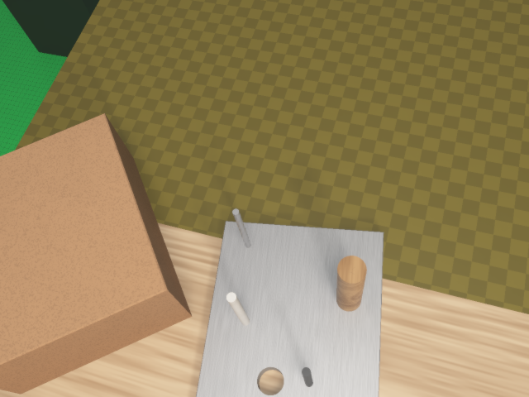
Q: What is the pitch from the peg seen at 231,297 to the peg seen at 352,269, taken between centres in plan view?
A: 0.068 m
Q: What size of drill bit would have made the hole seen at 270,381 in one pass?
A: 0.017 m
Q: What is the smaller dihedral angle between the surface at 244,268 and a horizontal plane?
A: 0 deg
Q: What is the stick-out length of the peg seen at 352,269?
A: 0.059 m
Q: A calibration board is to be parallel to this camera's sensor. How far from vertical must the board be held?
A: 63 deg
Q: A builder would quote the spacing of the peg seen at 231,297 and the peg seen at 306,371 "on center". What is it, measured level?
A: 0.055 m
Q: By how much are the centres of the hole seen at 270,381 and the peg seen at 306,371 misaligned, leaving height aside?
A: 0.024 m
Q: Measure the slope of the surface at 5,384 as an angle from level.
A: 90 deg
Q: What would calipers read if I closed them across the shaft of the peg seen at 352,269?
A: 0.016 m
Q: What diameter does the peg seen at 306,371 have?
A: 0.005 m
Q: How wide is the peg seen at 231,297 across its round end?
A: 0.006 m
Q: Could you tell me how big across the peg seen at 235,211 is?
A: 0.004 m
